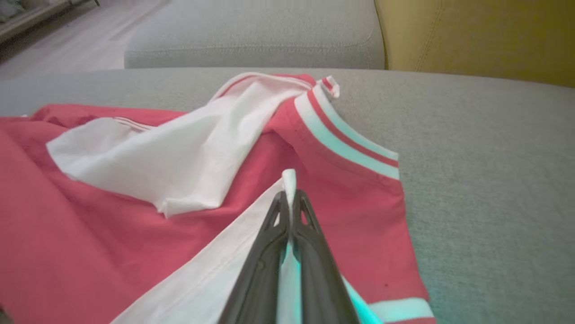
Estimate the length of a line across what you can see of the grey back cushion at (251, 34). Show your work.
Physical size ≈ 51.7 cm
Edges: (133, 34), (381, 34)
Apparent size = 381 - 133 = 248 px
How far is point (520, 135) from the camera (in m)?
0.174
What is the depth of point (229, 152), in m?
0.123
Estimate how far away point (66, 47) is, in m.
1.434
